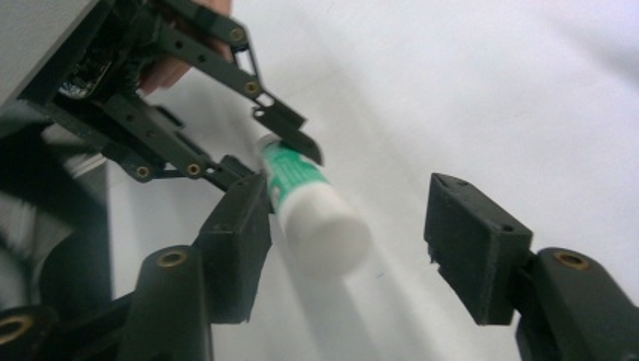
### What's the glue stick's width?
Approximately 2.4 cm.

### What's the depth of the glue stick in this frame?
It's 11.5 cm away.

